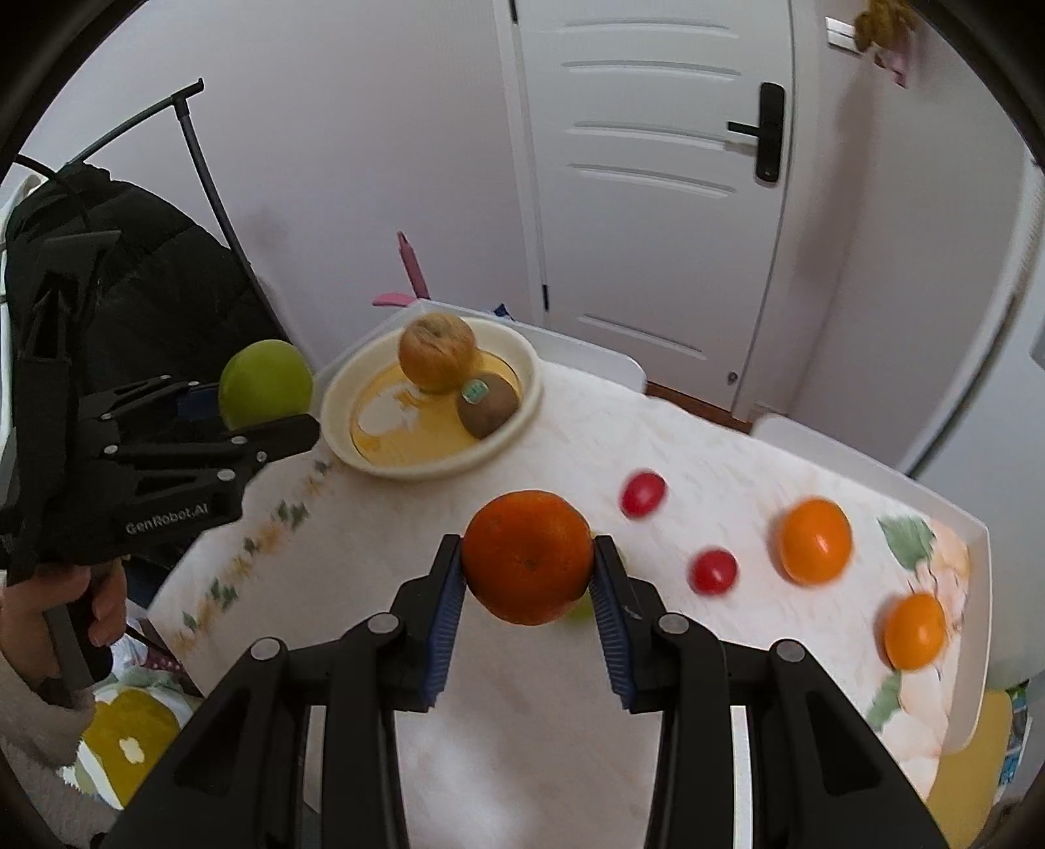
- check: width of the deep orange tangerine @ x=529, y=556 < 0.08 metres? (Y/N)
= Y.
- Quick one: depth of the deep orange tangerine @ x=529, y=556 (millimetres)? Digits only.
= 101
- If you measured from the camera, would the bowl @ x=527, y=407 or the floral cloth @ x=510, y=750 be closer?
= floral cloth
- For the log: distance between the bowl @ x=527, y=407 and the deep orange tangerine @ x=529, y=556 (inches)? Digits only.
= 8.3
